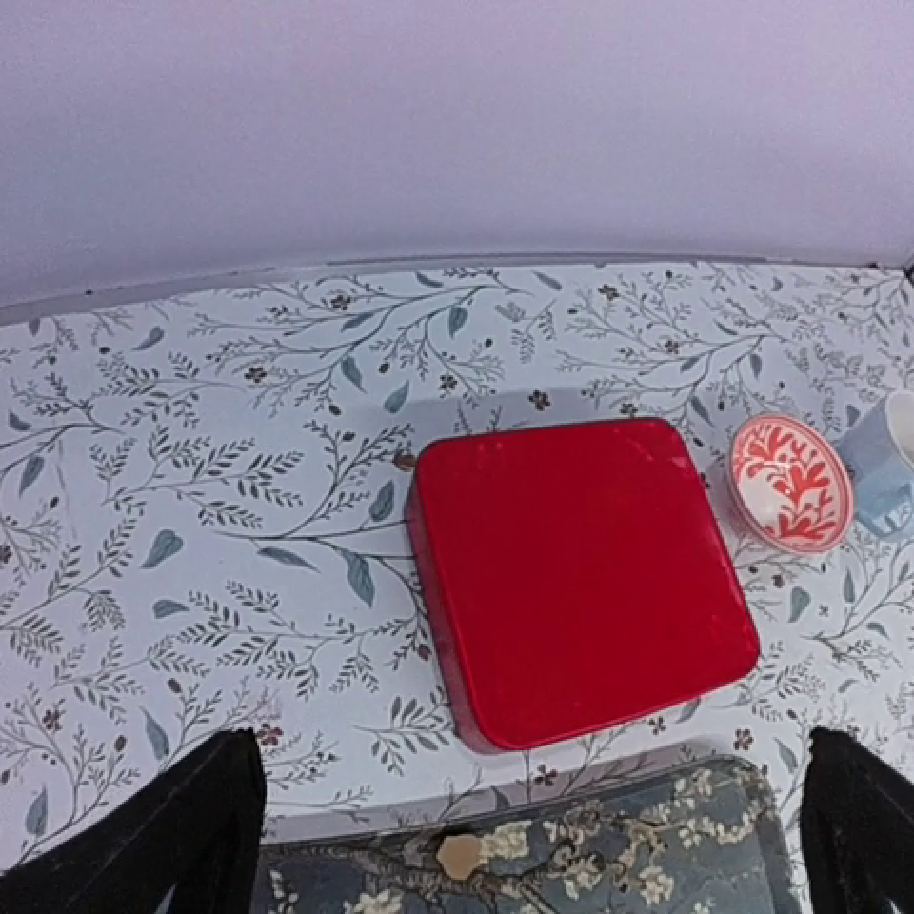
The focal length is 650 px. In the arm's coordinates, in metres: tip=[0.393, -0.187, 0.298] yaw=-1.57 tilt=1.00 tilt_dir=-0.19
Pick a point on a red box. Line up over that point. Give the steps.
Red box: pixel (585, 600)
Spot straight below the gripper: (385, 781)
Error right in the image ~ 0.099 m
Error up in the image ~ 0.103 m
Image right, in the arm's axes = (cos(yaw), sin(yaw)) = (cos(-1.57), sin(-1.57)) = (0.001, -1.000)
Image up, in the arm's axes = (-sin(yaw), cos(yaw)) = (1.000, 0.001)
Move = error right * image right + error up * image up = 0.099 * (0.001, -1.000) + 0.103 * (1.000, 0.001) = (0.103, -0.099) m
Target = tip + move = (0.393, -0.187) + (0.103, -0.099) = (0.496, -0.286) m
Length of the move = sqrt(0.103**2 + (-0.099)**2) = 0.143 m
Lined up before the move (within 0.02 m)? 0.143 >= 0.02, so no
